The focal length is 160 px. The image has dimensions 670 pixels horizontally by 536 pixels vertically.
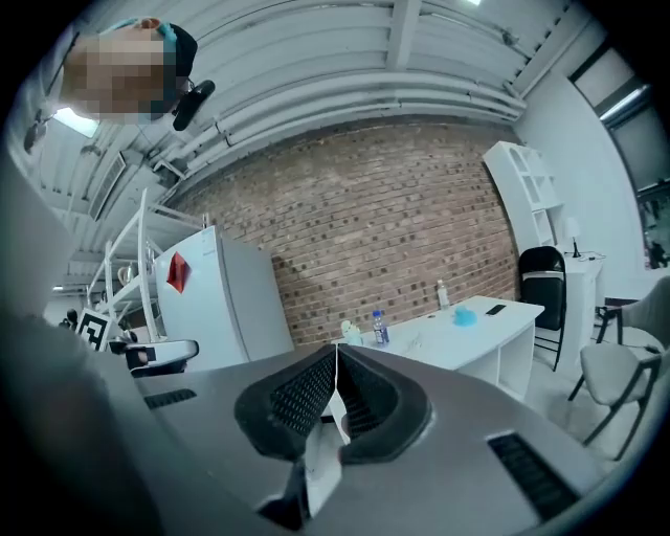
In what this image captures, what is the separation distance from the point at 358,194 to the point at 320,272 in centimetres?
65.2

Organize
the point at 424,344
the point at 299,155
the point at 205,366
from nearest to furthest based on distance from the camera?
the point at 205,366
the point at 424,344
the point at 299,155

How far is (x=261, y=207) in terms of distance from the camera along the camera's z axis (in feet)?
3.895

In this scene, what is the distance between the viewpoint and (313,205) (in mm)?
1151

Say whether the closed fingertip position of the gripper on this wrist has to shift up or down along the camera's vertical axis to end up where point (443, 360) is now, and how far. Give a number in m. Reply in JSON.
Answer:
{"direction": "down", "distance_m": 0.345}

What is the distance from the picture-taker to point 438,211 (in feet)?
3.513

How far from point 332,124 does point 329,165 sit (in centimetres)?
51.6

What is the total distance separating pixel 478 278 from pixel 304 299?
1396 millimetres

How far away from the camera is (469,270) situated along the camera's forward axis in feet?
3.359

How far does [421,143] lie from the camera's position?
1.110 meters

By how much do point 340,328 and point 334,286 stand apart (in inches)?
12.06

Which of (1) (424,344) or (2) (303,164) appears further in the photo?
(2) (303,164)

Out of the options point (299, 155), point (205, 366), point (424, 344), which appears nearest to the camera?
point (205, 366)

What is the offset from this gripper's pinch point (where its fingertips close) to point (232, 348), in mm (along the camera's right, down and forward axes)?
(-391, 274, 415)

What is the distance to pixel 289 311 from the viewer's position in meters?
1.124

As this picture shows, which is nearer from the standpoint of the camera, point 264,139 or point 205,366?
point 205,366

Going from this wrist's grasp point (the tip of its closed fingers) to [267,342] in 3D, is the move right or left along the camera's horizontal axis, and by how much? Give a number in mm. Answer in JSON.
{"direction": "left", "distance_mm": 339}

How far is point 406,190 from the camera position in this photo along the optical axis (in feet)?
3.608

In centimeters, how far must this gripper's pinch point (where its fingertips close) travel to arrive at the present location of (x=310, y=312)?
105.8

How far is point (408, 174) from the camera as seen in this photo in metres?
1.104

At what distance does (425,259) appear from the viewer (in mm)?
1062

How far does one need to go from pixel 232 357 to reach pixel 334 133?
1.734 metres

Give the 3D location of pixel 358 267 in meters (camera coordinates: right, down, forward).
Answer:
(0.173, 0.016, 1.100)

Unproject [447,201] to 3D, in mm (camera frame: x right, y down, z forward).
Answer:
(917, -515, 1068)

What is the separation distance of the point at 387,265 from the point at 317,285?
0.517 metres

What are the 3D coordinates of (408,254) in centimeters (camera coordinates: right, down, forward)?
(53.9, -7.4, 107.5)
